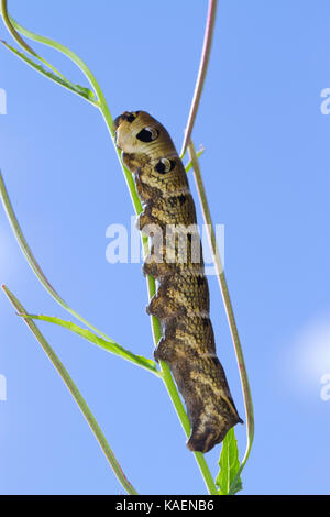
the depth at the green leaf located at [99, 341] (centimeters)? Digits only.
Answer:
19.2
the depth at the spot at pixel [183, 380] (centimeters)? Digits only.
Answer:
20.5
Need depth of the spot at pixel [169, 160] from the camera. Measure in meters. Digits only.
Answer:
0.210
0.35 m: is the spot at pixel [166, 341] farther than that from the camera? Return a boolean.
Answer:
false
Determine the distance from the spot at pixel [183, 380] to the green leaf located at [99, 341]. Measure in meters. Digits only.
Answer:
0.025
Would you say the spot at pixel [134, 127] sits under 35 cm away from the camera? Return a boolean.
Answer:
true
